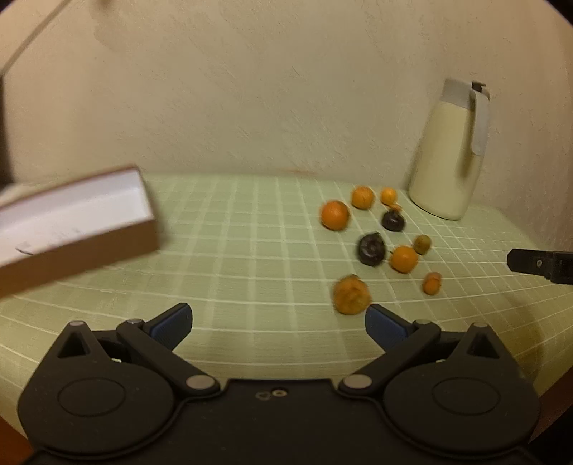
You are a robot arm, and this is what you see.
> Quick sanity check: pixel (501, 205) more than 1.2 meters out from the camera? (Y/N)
N
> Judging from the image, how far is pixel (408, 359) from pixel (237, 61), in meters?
0.486 meters
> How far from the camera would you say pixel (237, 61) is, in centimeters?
38.2 centimeters
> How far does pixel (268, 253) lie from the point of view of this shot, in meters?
0.301 meters
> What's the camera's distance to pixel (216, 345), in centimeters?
19.4 centimeters
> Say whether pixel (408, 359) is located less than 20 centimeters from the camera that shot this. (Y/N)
Y
